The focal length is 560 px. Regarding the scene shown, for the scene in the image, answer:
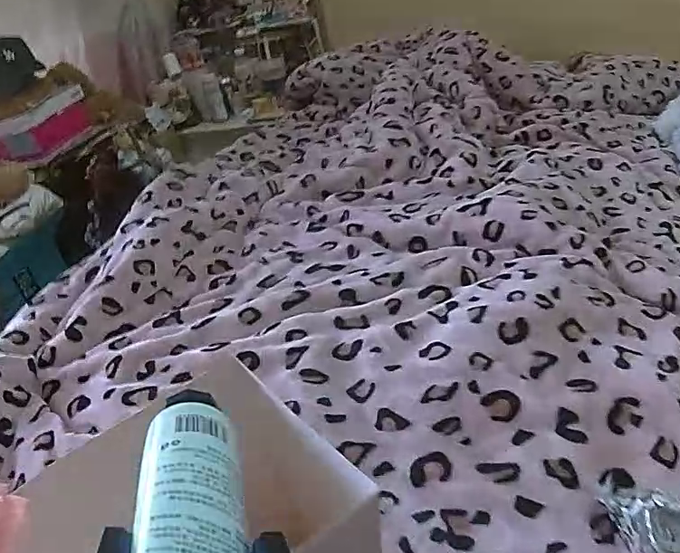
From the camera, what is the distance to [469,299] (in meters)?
0.61

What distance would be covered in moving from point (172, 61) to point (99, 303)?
4.625 ft

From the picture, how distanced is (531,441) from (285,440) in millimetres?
290

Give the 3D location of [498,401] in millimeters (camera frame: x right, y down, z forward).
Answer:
(143, 102, 470)

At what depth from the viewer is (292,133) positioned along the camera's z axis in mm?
1196

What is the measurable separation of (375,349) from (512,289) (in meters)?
0.17

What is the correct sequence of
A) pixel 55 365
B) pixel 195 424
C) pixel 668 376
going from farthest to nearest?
pixel 55 365, pixel 668 376, pixel 195 424

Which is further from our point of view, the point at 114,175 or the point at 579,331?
the point at 114,175

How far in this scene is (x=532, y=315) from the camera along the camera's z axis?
54.5cm

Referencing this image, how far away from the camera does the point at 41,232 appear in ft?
3.58

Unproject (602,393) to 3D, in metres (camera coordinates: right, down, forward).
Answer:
(0.246, 0.090, 0.465)

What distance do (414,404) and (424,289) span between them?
0.632 feet

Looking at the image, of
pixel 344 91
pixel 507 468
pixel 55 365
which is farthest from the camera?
pixel 344 91

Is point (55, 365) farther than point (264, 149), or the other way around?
point (264, 149)

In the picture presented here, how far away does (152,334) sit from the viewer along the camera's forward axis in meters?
0.62

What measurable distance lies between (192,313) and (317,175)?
381 millimetres

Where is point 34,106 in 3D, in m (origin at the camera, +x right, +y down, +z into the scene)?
(-0.725, -0.468, 1.215)

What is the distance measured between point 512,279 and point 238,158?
0.67 meters

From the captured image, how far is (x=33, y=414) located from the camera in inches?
20.80

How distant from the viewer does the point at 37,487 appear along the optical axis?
22.2 cm

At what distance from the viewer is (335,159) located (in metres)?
1.01

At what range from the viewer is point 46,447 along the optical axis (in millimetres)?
473

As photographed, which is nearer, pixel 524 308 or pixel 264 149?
pixel 524 308
